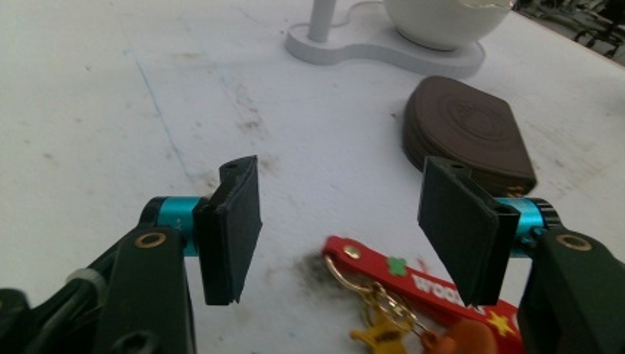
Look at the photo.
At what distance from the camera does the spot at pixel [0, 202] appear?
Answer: 14.6cm.
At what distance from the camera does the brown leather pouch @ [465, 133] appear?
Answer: 21.8cm.
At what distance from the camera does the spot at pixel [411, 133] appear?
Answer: 22.6cm.
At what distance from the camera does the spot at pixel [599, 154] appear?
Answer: 29.6cm.
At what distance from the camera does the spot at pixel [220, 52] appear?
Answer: 27.9cm.
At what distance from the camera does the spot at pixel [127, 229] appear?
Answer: 15.0cm.
